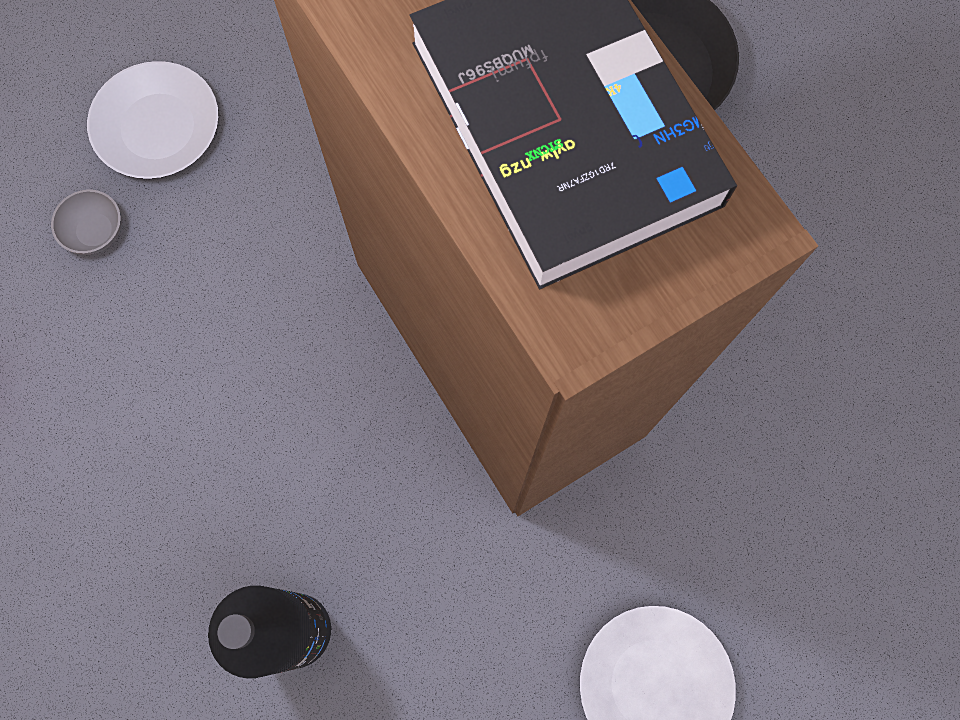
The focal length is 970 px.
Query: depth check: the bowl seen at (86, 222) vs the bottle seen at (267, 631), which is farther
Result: the bowl
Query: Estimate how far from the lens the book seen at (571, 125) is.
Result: 607mm
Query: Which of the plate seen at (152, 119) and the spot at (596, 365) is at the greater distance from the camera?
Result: the plate seen at (152, 119)
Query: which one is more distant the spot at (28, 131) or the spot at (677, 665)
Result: the spot at (28, 131)
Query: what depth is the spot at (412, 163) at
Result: 635mm
